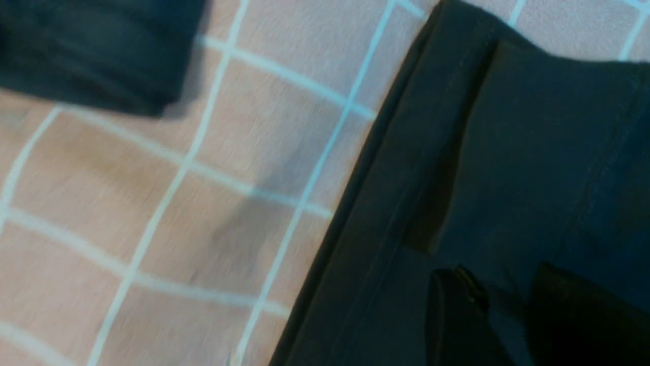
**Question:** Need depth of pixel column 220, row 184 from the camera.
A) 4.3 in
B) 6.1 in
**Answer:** B

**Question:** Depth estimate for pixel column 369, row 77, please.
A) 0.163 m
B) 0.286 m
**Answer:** A

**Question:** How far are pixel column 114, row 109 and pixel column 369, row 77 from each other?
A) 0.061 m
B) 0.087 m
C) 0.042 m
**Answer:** B

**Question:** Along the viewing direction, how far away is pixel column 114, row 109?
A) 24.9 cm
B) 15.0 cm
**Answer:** B

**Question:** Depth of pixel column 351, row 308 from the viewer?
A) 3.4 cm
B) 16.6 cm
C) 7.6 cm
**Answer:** B

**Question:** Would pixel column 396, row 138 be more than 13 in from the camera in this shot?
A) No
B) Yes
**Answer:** A

